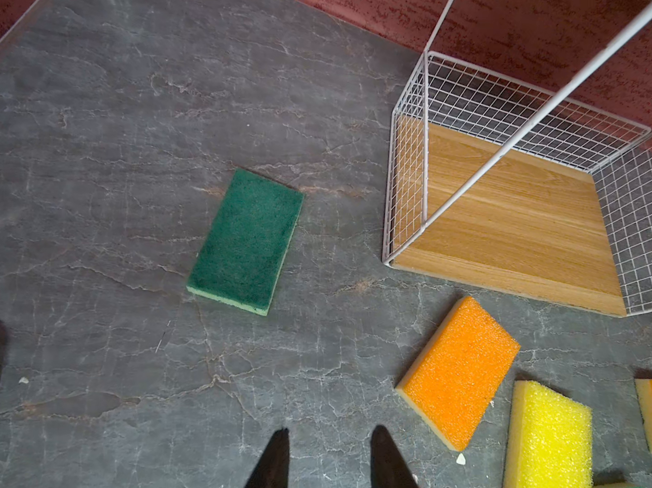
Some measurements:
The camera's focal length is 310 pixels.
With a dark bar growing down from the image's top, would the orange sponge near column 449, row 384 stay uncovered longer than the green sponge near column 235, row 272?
Yes.
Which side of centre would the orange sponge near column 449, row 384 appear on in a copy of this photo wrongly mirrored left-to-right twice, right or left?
Right.
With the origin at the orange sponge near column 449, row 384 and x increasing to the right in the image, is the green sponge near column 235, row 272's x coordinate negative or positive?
Negative.
